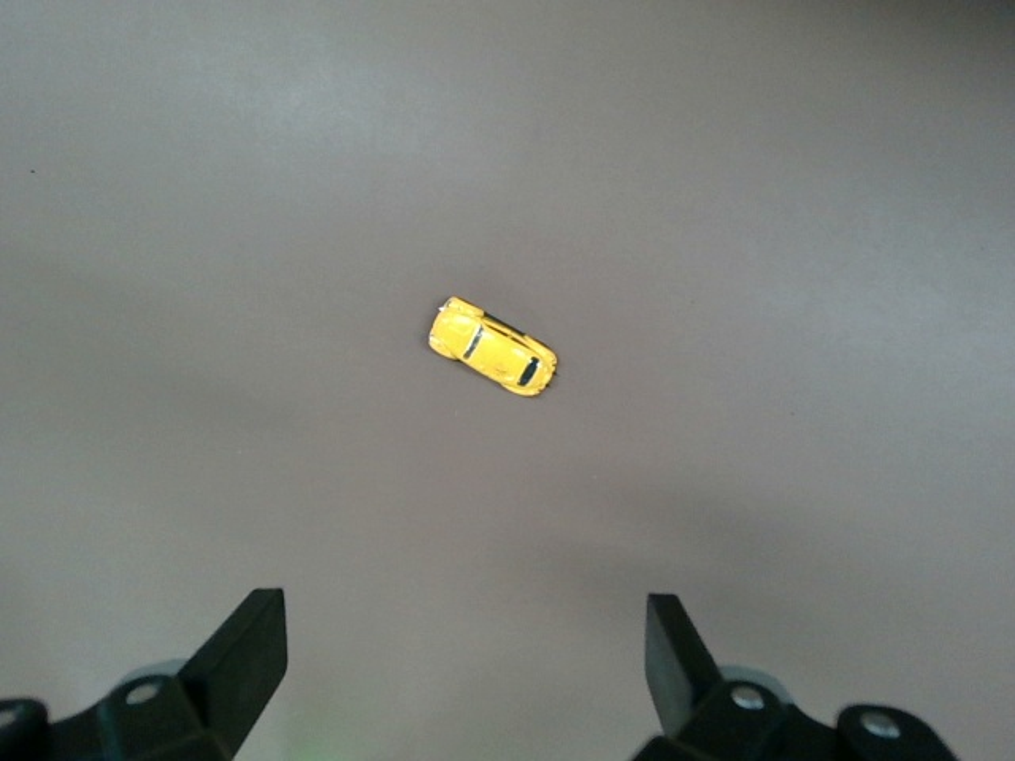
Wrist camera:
What depth does the camera see the yellow beetle car at?
Options: 493 mm | 955 mm
Answer:
493 mm
Report the longest visible dimension of the yellow beetle car.
Options: 61 mm | 106 mm
Answer:
106 mm
The yellow beetle car less wide than 57 mm?
Options: Yes | No
Answer:
Yes
